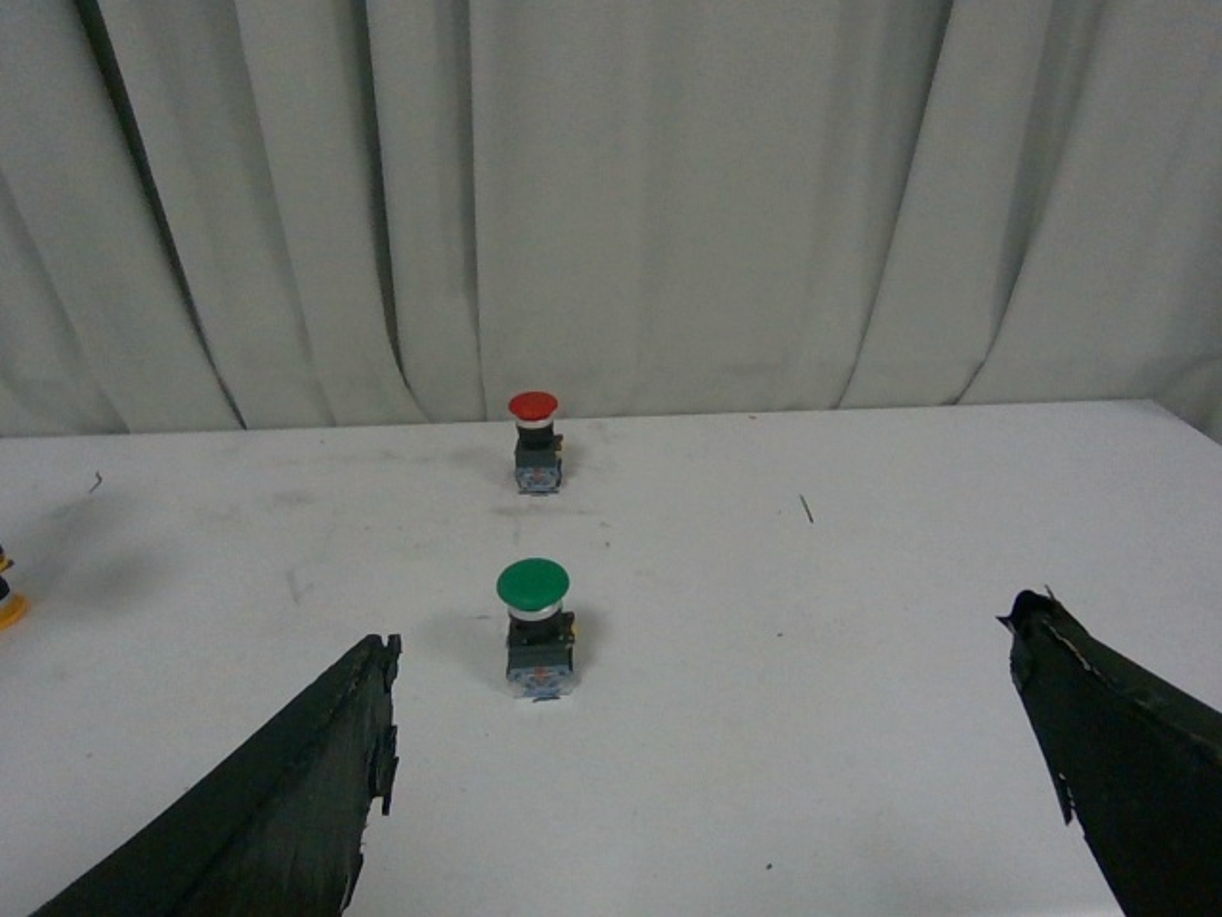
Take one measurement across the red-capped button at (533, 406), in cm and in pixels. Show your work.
Real size ≈ 3.6 cm
Edge pixels: (508, 406), (556, 406)
Apparent size = 556 - 508 = 48 px
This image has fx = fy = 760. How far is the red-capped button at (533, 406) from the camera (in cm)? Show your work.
Distance from the camera = focal length × real size / apparent size = 760 × 3.6 / 48 = 57.0 cm
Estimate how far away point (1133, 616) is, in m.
0.482
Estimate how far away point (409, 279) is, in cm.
61.8
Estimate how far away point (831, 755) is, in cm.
39.5
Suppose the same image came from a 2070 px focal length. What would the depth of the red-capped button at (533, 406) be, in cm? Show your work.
Distance from the camera = focal length × real size / apparent size = 2070 × 3.6 / 48 = 155.2 cm
